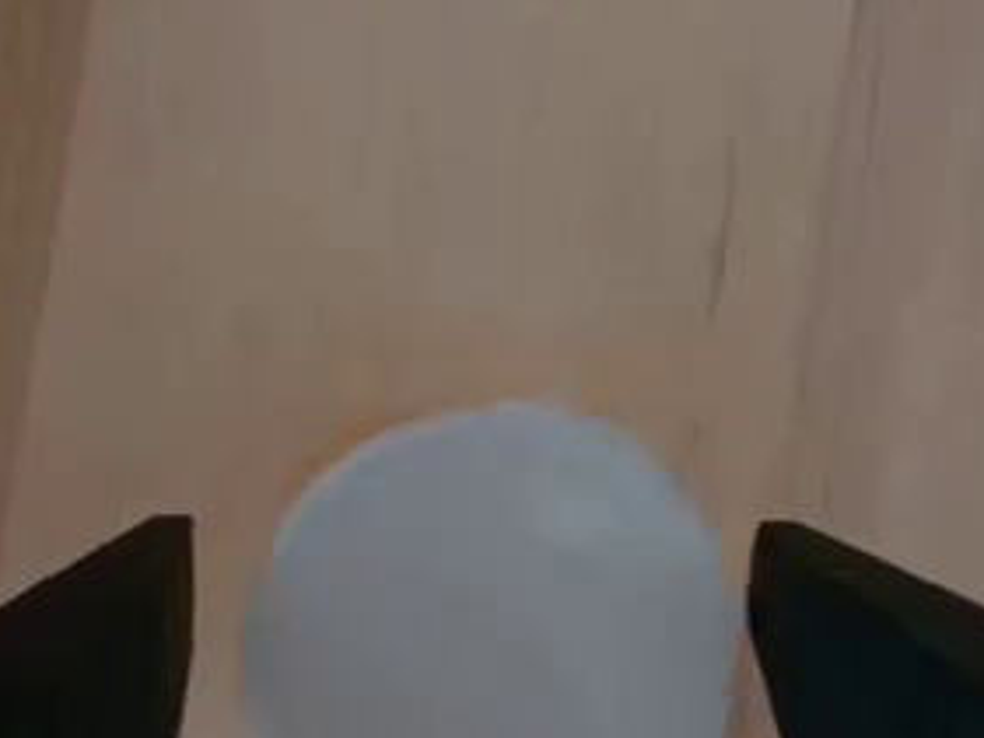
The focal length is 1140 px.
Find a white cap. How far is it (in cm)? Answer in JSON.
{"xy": [488, 652], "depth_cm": 9.8}
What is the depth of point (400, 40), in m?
0.167
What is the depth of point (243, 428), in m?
0.166
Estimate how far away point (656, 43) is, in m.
0.169
